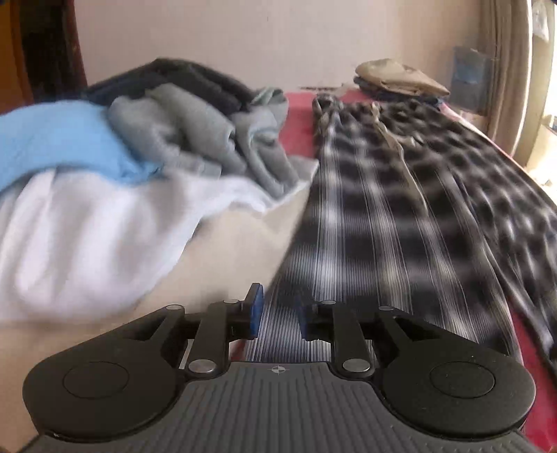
1. Work out which of the red bedspread @ (299, 115) and point (207, 102) is closer to the camera.
Point (207, 102)
2. Identify the one closer to the camera: the light blue garment @ (63, 139) or point (142, 341).
Point (142, 341)
3. What's the camera's distance to point (56, 266)?
Approximately 11.3 cm
4. Judging from the image, how far is the light blue garment @ (63, 139) from the red bedspread @ (299, 115)?
Approximately 43.5 cm
